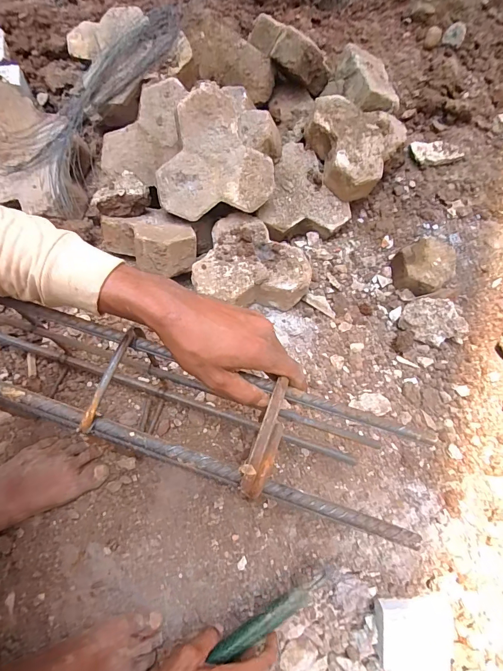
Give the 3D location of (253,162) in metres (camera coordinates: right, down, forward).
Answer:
(0.003, -0.285, 0.594)

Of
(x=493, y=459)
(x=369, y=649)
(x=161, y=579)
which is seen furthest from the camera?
(x=493, y=459)

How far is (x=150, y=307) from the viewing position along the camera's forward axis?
0.968ft

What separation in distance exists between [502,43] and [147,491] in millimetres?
1482

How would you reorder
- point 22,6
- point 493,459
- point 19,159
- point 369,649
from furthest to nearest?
point 22,6 > point 19,159 > point 493,459 > point 369,649

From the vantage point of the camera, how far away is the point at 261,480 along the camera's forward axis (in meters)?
0.29

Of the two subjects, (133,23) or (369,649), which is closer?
(369,649)

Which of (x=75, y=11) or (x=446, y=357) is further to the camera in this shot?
(x=75, y=11)

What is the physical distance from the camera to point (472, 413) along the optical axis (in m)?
0.61

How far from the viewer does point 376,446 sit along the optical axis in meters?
0.57

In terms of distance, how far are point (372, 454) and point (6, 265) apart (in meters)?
0.53

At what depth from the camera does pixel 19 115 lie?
77.5 centimetres

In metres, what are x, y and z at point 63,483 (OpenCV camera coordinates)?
(-0.248, 0.195, 0.476)

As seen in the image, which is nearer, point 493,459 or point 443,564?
point 443,564

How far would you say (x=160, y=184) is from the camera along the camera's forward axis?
57.0 centimetres

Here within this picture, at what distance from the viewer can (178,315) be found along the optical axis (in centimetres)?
30.0

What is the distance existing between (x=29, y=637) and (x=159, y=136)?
0.74 m

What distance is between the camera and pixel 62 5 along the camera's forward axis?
108.1 cm

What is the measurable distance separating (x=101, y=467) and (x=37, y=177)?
0.54 metres

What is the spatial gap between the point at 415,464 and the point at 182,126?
25.02 inches

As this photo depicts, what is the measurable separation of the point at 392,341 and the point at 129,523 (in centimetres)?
51.1

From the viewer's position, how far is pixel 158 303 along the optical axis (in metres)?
0.30

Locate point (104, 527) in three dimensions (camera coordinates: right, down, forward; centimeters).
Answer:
(-19.6, 25.6, 48.1)
